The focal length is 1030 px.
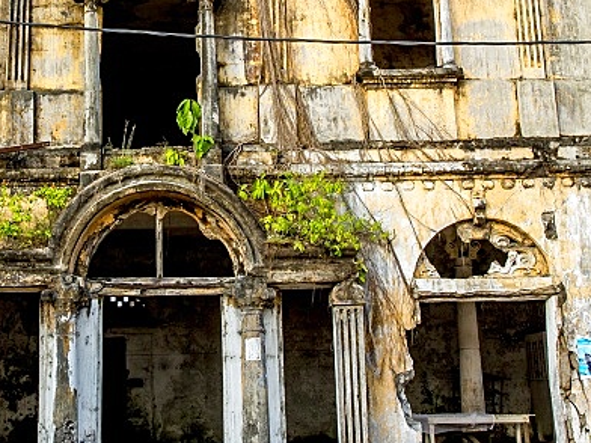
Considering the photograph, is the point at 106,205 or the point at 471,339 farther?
the point at 471,339

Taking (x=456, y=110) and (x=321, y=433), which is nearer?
(x=456, y=110)

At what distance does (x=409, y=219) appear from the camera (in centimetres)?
1298

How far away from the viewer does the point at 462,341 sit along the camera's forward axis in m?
17.8

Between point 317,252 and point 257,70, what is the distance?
8.41ft

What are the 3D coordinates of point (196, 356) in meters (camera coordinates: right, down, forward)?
(-1.72, 2.31, 18.01)

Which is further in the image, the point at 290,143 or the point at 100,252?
the point at 100,252

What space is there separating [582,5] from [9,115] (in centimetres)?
755

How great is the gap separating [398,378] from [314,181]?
2523 millimetres

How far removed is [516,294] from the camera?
42.5 ft

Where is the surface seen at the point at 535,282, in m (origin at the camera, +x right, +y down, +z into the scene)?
(2.87, 0.71, 13.03)

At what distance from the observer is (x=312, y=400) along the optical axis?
18.0 metres

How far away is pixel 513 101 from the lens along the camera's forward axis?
13373mm

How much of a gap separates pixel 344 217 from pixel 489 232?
189 cm

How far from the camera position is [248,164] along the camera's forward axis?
41.9 ft

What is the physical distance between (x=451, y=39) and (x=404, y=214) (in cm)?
240

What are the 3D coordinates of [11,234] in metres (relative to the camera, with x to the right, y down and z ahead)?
(-3.39, 0.16, 12.12)

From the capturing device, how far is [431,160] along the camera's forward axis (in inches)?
515

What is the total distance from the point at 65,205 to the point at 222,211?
189cm

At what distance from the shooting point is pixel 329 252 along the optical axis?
1227 cm

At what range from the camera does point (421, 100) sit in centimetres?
1325
